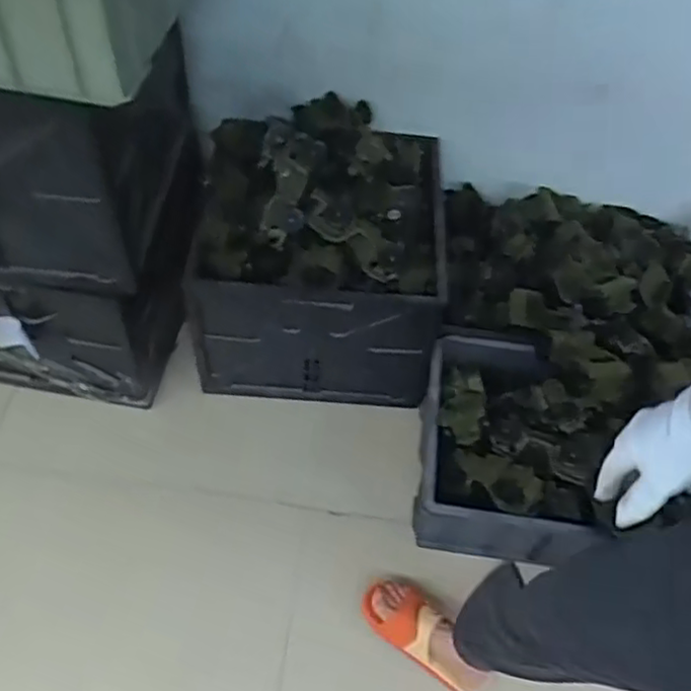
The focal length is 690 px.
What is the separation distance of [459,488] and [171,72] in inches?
32.33

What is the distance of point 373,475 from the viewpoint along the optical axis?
126.9 cm

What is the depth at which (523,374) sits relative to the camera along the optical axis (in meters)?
1.22

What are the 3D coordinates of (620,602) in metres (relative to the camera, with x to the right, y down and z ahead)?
(0.263, 0.246, 0.665)

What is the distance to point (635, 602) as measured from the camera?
0.65m

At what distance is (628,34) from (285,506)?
0.91 metres

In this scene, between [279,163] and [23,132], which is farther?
[279,163]

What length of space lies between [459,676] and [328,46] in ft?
3.43

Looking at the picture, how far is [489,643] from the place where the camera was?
91.9 centimetres

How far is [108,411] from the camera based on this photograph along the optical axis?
1.27 metres

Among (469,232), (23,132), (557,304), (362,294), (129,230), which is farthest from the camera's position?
(469,232)

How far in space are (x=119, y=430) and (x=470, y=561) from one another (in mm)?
663

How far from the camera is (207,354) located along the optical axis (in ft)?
4.11

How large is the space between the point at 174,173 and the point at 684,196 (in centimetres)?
102.4

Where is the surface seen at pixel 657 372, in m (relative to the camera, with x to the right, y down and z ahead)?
(0.493, 0.042, 1.100)

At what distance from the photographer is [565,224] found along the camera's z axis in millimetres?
1312

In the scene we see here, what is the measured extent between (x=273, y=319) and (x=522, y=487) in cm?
48.0

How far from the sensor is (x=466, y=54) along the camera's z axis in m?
1.09

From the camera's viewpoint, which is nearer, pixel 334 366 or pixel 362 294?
pixel 362 294

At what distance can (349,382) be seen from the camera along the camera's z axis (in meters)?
1.29

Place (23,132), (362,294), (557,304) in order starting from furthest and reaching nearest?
(557,304)
(362,294)
(23,132)

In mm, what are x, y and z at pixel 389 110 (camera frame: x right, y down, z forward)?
(86, -458, 1357)

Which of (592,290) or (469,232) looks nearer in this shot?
(592,290)
